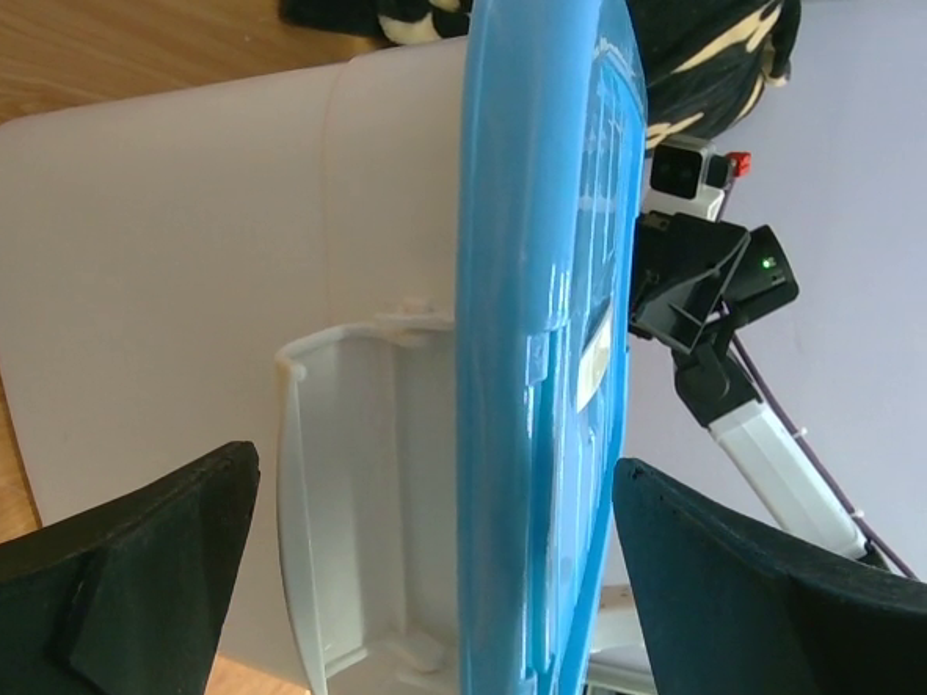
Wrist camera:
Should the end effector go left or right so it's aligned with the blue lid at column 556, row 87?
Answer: Right, judging by the image.
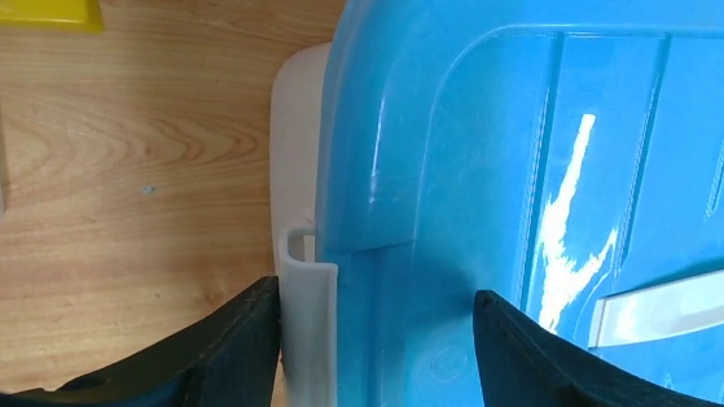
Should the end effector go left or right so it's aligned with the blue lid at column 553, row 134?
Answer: Right, judging by the image.
